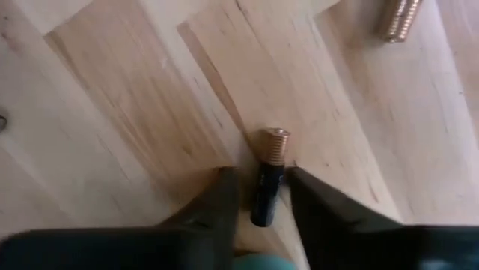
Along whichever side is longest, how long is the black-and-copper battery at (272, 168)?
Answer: 4.2 centimetres
